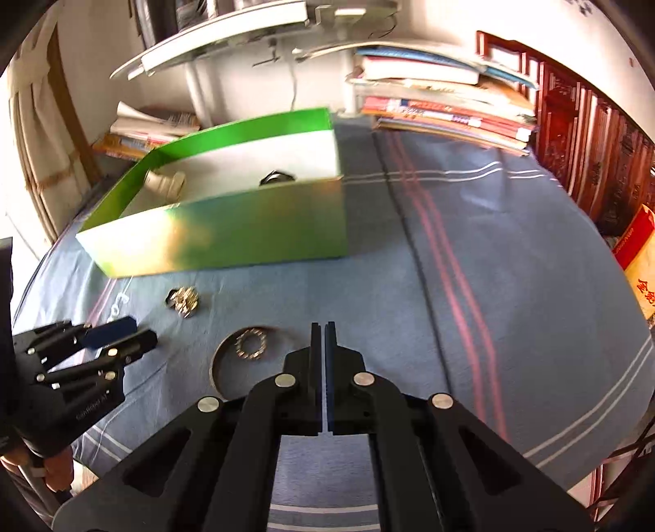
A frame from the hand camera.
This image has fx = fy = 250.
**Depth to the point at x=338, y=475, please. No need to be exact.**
Looks like 10 centimetres.

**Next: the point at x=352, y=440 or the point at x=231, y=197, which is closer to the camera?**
The point at x=352, y=440 is the nearer one.

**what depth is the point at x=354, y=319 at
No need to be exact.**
17 centimetres.

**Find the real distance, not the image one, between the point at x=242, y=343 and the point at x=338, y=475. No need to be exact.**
I'd say 11 centimetres.

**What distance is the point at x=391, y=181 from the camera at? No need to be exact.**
27 centimetres from the camera.

